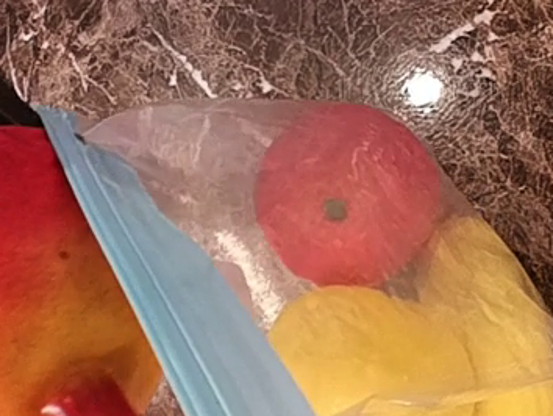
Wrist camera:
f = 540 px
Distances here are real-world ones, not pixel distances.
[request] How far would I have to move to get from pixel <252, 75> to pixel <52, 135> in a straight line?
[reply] About 22.4 cm apart.
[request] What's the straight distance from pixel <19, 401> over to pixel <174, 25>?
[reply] About 31.0 cm, straight-line.
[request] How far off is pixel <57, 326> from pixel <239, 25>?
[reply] approx 27.1 cm
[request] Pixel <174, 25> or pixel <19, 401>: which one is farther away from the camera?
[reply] pixel <174, 25>
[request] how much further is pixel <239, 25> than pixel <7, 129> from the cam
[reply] That's about 22.7 cm.
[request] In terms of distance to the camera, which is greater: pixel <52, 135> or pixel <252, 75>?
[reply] pixel <252, 75>
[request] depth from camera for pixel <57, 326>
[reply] Roughly 8.0 cm.
